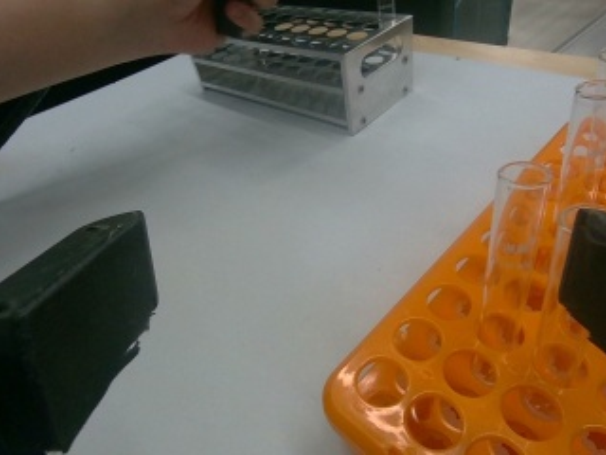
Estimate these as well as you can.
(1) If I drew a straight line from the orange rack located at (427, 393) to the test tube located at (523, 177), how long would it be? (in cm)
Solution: 8.0
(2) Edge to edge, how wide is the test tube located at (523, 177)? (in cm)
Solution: 1.4
